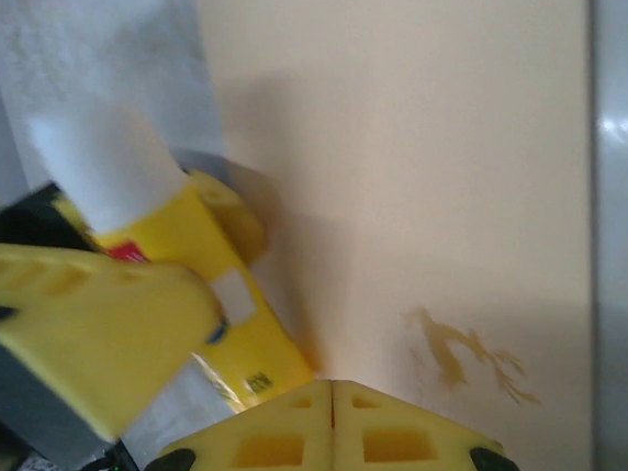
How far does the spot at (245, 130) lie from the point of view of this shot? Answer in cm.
13.1 cm
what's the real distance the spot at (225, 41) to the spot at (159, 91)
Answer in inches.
2.3 in
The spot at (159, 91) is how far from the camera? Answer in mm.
175 mm
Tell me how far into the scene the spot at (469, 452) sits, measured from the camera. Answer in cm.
6.1 cm
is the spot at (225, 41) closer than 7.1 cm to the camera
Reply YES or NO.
NO
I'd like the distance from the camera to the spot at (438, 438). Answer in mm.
66 mm
